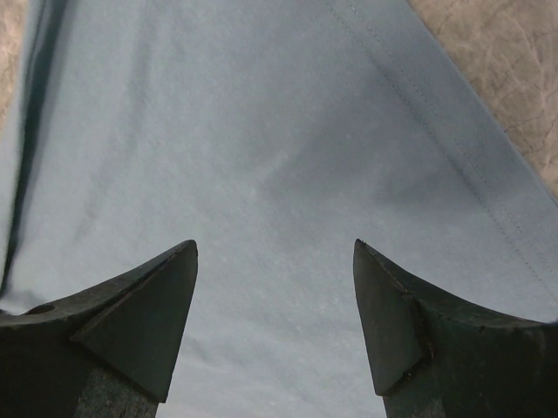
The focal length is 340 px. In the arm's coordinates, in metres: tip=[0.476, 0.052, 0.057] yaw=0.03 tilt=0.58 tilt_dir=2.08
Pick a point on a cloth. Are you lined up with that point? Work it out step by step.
Cloth: pixel (275, 132)
Going straight down, the gripper lands at: (299, 215)
Error right in the image ≈ -0.013 m
Error up in the image ≈ 0.044 m
Image right, in the arm's axes = (cos(yaw), sin(yaw)) = (cos(0.03), sin(0.03)) = (1.000, 0.030)
Image up, in the arm's axes = (-sin(yaw), cos(yaw)) = (-0.030, 1.000)
Move = error right × image right + error up × image up = -0.013 × (1.000, 0.030) + 0.044 × (-0.030, 1.000) = (-0.014, 0.044) m
Target = tip + move = (0.476, 0.052) + (-0.014, 0.044) = (0.462, 0.096) m
Distance to move = √((-0.014)² + 0.044²) = 0.046 m
Lined up (within 0.02 m)? 0.046 ≥ 0.02, so no
